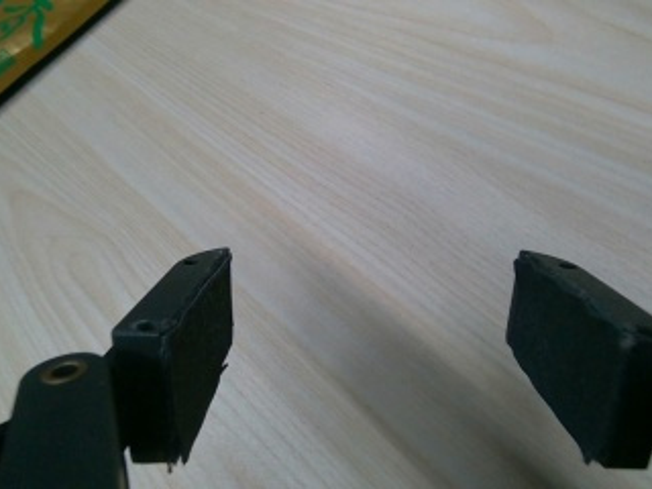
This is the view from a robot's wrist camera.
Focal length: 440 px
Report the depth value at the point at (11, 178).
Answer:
That's 0.198m.
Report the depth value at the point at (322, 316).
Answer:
That's 0.135m.
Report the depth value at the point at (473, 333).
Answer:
That's 0.122m.
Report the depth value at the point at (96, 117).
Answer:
That's 0.197m.
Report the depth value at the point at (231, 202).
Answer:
That's 0.160m.
